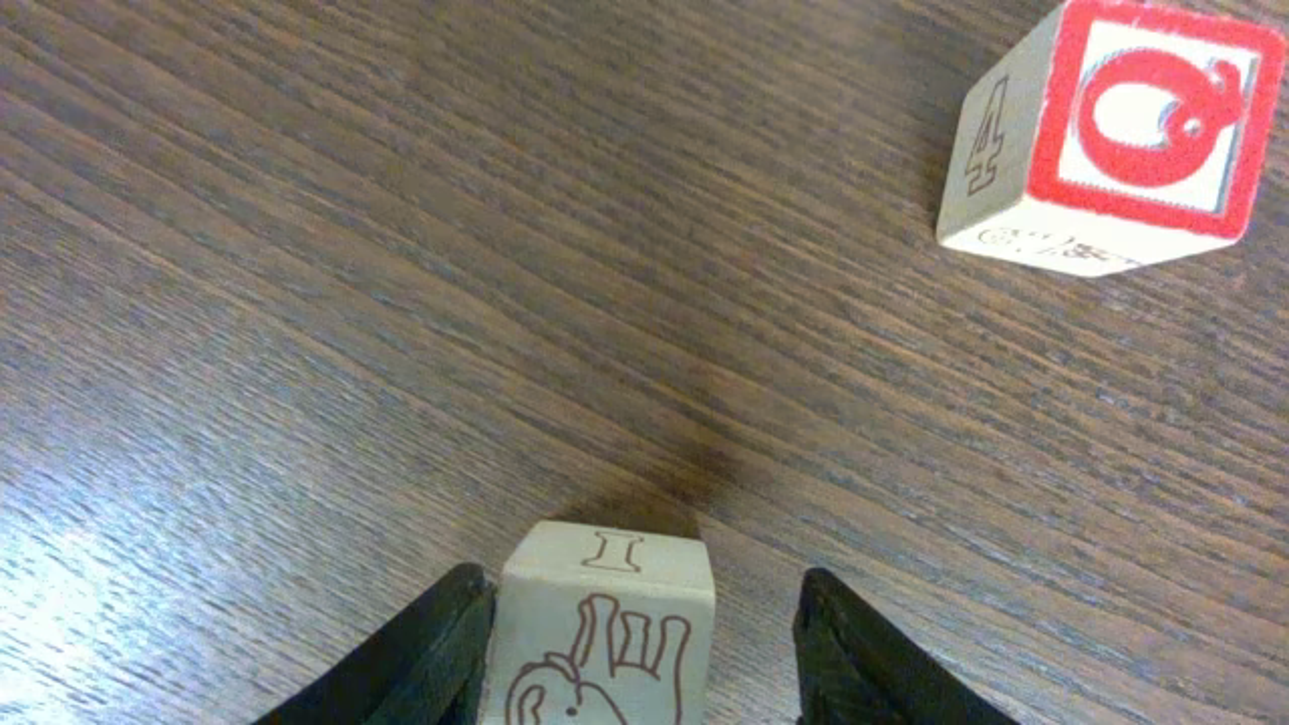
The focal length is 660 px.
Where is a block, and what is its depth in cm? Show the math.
Pixel: (607, 597)
Endpoints: (495, 620), (709, 642)
Size in the image = √((709 - 495)² + (642 - 620)²) = 215 px
Real size ≈ 2.9 cm
Distance from the camera = focal length × real size / size in the image = 660 × 2.9 / 215 = 8.9 cm
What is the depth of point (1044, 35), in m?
0.09
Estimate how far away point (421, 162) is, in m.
0.12
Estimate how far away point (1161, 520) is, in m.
0.12
